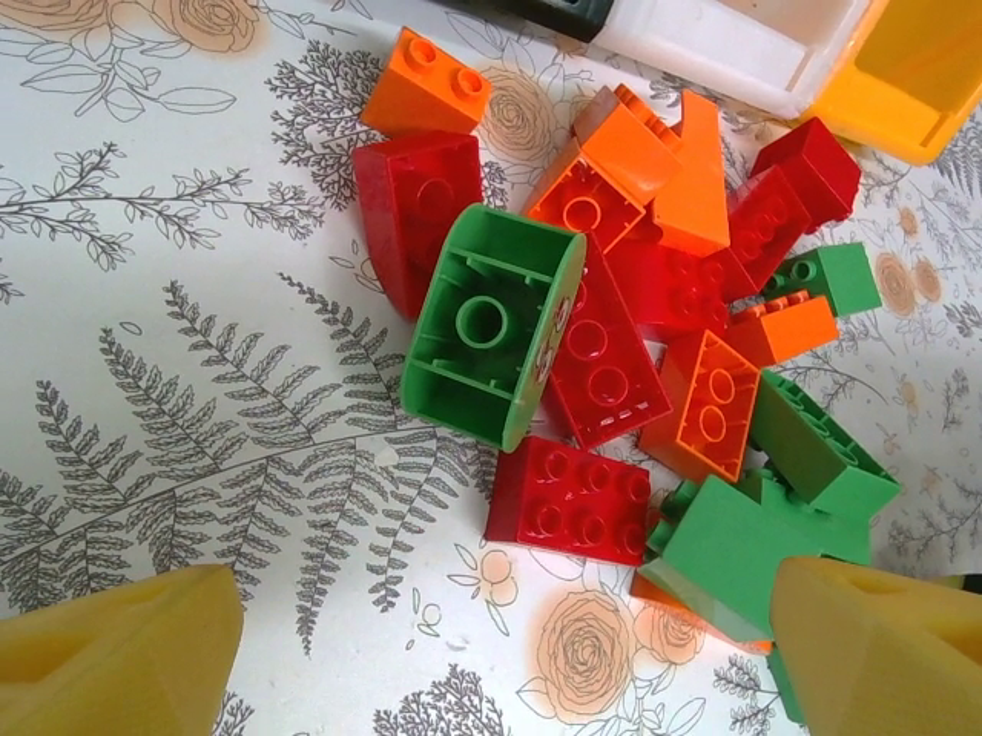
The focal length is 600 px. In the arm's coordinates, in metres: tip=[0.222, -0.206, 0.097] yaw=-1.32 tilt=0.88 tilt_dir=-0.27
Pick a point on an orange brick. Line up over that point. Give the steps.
Orange brick: pixel (424, 92)
Going straight down, the gripper lands at: (349, 569)
Error right in the image ≈ 0.005 m
Error up in the image ≈ 0.136 m
Image right, in the arm's axes = (cos(yaw), sin(yaw)) = (cos(-1.32), sin(-1.32)) = (0.248, -0.969)
Image up, in the arm's axes = (-sin(yaw), cos(yaw)) = (0.969, 0.248)
Move = error right * image right + error up * image up = 0.005 * (0.248, -0.969) + 0.136 * (0.969, 0.248) = (0.133, 0.029) m
Goal = tip + move = (0.222, -0.206) + (0.133, 0.029) = (0.355, -0.177) m
Length of the move = sqrt(0.133^2 + 0.029^2) = 0.136 m
Lined up before the move (within 0.02 m)? 0.136 >= 0.02, so no
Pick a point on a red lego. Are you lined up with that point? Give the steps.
Red lego: pixel (563, 499)
Going straight down, the gripper lands at: (349, 569)
Error right in the image ≈ 0.059 m
Error up in the image ≈ 0.019 m
Image right, in the arm's axes = (cos(yaw), sin(yaw)) = (cos(-1.32), sin(-1.32)) = (0.248, -0.969)
Image up, in the arm's axes = (-sin(yaw), cos(yaw)) = (0.969, 0.248)
Move = error right * image right + error up * image up = 0.059 * (0.248, -0.969) + 0.019 * (0.969, 0.248) = (0.033, -0.052) m
Goal = tip + move = (0.222, -0.206) + (0.033, -0.052) = (0.255, -0.258) m
Length of the move = sqrt(0.033^2 + (-0.052)^2) = 0.062 m
Lined up (within 0.02 m)? 0.062 >= 0.02, so no
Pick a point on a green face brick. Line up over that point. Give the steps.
Green face brick: pixel (510, 269)
Going straight down, the gripper lands at: (349, 569)
Error right in the image ≈ 0.021 m
Error up in the image ≈ 0.073 m
Image right, in the arm's axes = (cos(yaw), sin(yaw)) = (cos(-1.32), sin(-1.32)) = (0.248, -0.969)
Image up, in the arm's axes = (-sin(yaw), cos(yaw)) = (0.969, 0.248)
Move = error right * image right + error up * image up = 0.021 * (0.248, -0.969) + 0.073 * (0.969, 0.248) = (0.076, -0.002) m
Goal = tip + move = (0.222, -0.206) + (0.076, -0.002) = (0.298, -0.208) m
Length of the move = sqrt(0.076^2 + (-0.002)^2) = 0.076 m
Lined up before the move (within 0.02 m)? 0.076 >= 0.02, so no
